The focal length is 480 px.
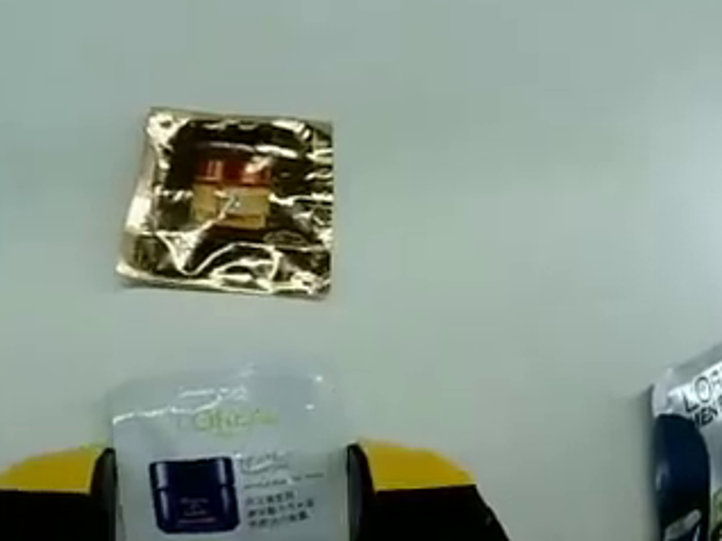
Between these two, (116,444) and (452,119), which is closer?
(116,444)

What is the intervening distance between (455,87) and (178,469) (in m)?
0.17

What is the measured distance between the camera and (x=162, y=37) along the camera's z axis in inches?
6.34

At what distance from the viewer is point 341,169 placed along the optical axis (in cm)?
15.9

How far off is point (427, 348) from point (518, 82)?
0.412ft

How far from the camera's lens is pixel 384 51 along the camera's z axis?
0.18 m

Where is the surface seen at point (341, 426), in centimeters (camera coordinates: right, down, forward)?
(-0.4, 4.4, 13.2)

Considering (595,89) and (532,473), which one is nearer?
(532,473)

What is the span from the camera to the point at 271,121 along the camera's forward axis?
15.8 cm

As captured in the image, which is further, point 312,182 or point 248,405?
point 312,182

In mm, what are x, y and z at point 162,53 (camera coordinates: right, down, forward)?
(-73, -83, 159)

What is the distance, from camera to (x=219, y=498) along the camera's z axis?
0.12m

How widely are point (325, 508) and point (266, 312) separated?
6.0cm

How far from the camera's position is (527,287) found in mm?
161

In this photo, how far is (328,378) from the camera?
0.445 feet

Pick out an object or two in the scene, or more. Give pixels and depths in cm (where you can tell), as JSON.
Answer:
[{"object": "white table", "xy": [496, 94], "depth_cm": 18.9}, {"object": "clear sachet", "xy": [223, 458]}, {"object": "gold foil sachet", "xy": [230, 201], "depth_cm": 14.4}]

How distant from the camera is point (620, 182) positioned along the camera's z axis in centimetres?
19.1

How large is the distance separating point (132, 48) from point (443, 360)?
160 mm
